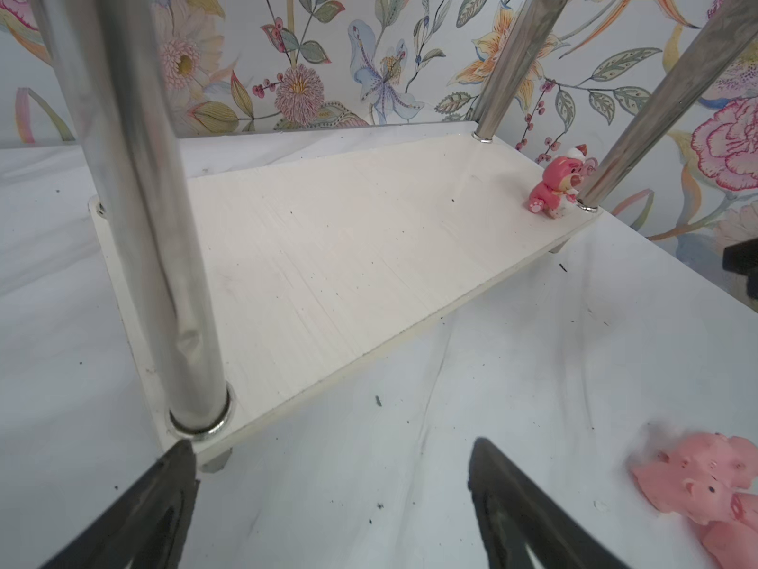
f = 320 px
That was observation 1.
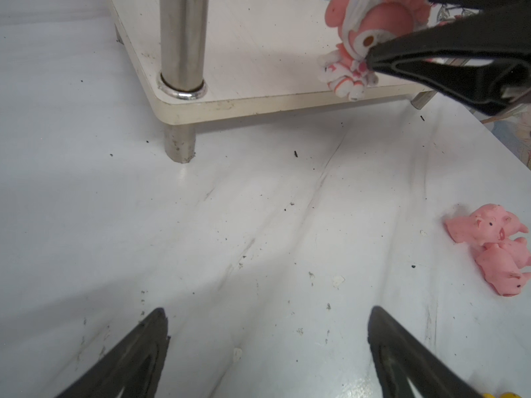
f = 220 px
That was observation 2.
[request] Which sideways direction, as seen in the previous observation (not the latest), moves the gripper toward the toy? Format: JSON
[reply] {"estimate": "right"}
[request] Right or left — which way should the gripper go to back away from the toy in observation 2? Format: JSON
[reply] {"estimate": "left"}
